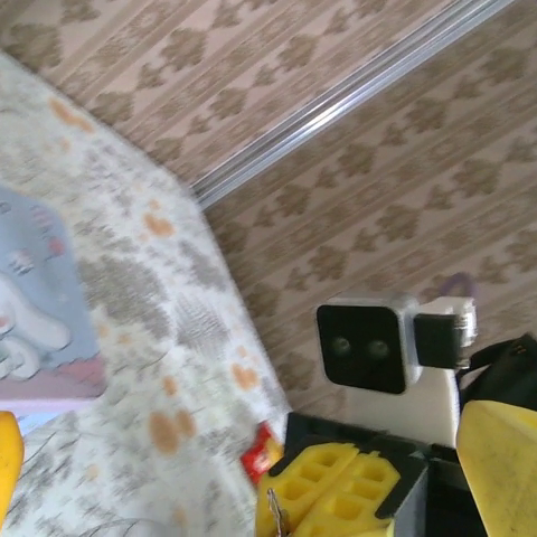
(1) In a straight line, how far is the spot @ (281,519) from the fingertips?
Solution: ~3 inches
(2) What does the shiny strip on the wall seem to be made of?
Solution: It seems to be made of metal or shiny plastic.
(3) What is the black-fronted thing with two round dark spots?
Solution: It looks like a small device with two lenses or sensors in a white housing.
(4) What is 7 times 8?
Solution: 56.
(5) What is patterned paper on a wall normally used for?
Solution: It is normally used to cover and decorate walls.
